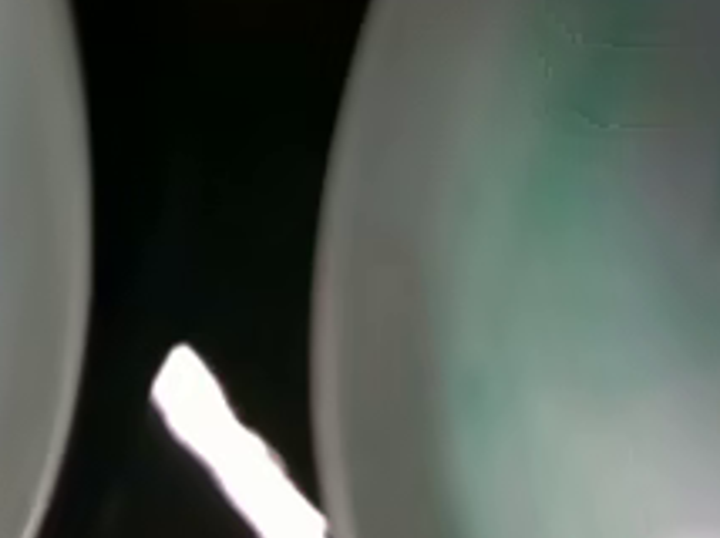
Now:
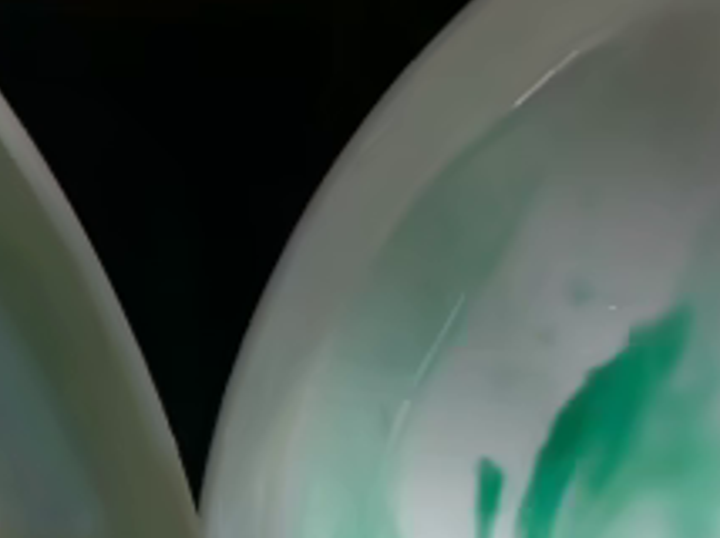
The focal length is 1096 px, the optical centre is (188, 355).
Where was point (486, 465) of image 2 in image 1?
out of view
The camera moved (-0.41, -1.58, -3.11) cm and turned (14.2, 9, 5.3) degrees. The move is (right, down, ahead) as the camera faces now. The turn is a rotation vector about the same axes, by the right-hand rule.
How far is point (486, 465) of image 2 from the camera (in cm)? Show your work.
In image 1: out of view, so can't triangulate
Depth by eye ~ 13.0 cm
